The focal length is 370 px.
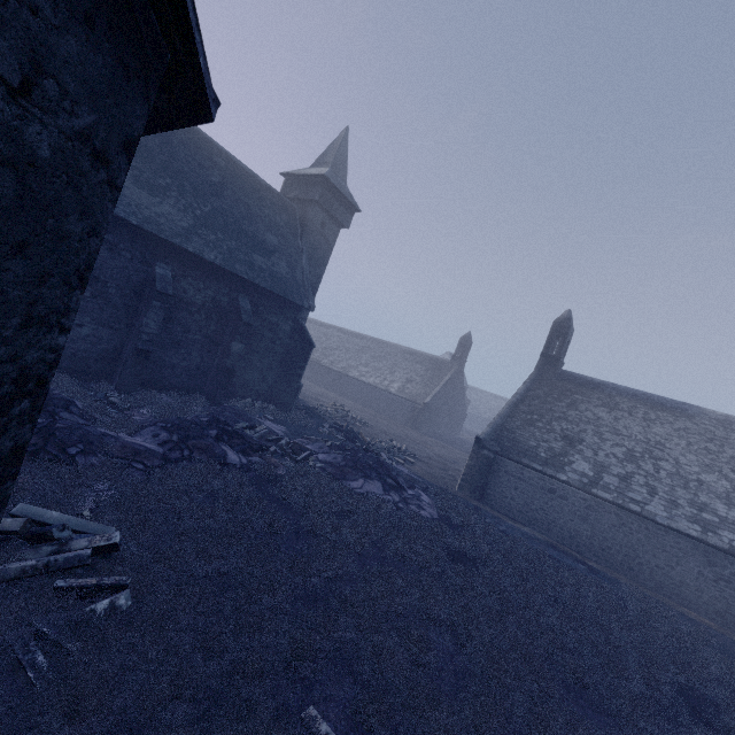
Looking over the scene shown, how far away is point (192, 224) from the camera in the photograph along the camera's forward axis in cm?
1723

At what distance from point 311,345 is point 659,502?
63.3ft

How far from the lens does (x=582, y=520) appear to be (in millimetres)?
17438

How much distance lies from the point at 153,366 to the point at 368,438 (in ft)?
46.0

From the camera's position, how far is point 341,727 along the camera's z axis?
509 cm

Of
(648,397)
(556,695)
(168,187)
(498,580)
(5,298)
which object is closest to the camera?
(5,298)

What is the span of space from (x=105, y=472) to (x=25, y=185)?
25.8ft

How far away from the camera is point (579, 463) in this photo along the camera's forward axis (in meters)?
18.7

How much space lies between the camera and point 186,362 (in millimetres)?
18266

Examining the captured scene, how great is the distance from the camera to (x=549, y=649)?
8.07 m

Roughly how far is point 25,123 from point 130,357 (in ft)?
48.5

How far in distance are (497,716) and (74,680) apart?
5903 mm

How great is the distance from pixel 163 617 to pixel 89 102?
6439mm

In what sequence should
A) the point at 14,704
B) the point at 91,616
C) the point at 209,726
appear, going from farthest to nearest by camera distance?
1. the point at 91,616
2. the point at 209,726
3. the point at 14,704

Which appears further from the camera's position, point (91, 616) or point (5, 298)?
point (91, 616)

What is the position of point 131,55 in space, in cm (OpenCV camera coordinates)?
(-228, -301, 355)

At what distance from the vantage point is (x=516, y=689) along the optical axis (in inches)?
261

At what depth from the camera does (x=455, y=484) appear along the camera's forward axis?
2198 cm

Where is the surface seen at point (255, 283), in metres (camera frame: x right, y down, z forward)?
(-5.91, -4.46, 19.41)

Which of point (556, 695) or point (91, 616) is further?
point (556, 695)

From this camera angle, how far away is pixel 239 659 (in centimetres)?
507

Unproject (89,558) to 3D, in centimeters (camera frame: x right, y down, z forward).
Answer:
(-425, 292, 561)

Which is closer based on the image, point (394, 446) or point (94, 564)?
point (94, 564)
